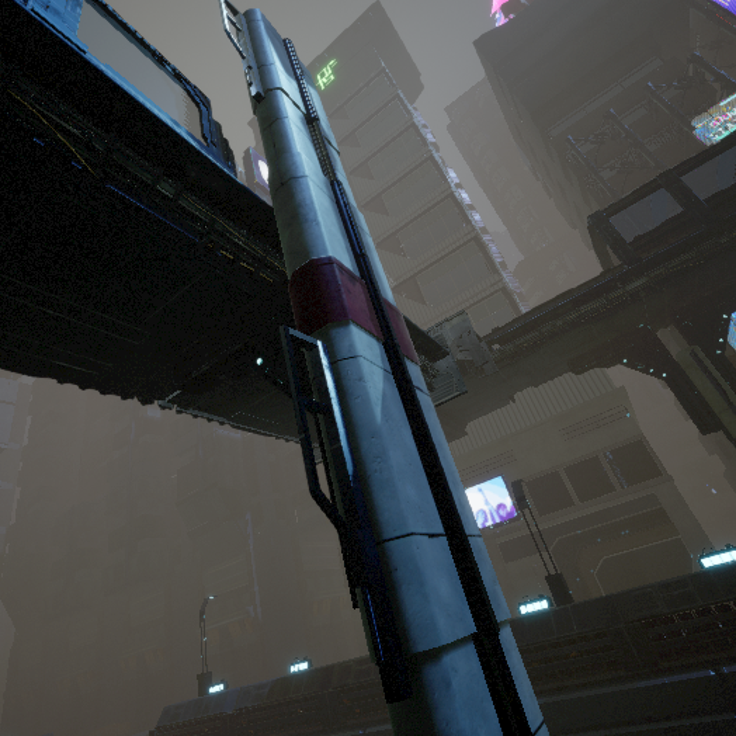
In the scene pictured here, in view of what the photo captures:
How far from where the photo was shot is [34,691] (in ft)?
172

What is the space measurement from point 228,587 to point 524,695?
1725 inches

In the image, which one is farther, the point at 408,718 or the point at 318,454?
the point at 318,454

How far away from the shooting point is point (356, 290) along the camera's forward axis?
241 inches

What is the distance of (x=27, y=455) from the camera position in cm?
6645

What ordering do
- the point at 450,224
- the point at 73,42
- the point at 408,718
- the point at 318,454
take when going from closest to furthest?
the point at 408,718 → the point at 73,42 → the point at 318,454 → the point at 450,224

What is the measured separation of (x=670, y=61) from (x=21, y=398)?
88.0 m

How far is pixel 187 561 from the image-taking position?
46784mm

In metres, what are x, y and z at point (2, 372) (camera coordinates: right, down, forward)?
(-55.95, 0.59, 65.95)

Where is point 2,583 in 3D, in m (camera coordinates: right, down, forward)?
(-48.99, 28.62, 58.95)

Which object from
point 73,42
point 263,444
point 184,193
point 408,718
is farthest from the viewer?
point 263,444

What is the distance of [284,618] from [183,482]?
16773 mm

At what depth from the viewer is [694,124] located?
26.5m

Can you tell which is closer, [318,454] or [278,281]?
[278,281]

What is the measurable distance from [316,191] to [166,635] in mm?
51054

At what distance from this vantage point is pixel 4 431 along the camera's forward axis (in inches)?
2428

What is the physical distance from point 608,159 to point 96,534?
215ft

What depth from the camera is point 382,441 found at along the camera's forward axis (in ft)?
15.5

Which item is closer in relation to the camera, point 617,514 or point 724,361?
point 724,361

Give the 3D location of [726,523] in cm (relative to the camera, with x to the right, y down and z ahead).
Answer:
(4224, 1814, 5620)

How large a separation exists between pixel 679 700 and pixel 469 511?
1280 cm

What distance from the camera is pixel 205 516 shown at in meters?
43.4

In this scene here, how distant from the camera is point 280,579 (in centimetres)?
4023
